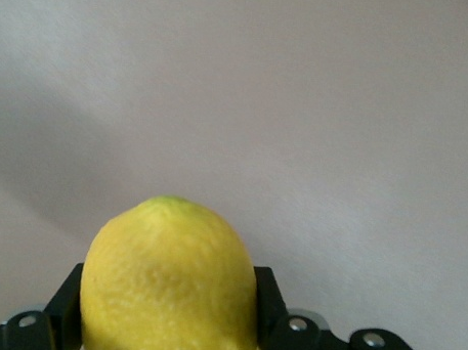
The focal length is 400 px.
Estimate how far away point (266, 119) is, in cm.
29.9
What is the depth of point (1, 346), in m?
0.11
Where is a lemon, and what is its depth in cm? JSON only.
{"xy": [169, 292], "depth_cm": 12.5}
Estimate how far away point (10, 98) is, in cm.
27.3
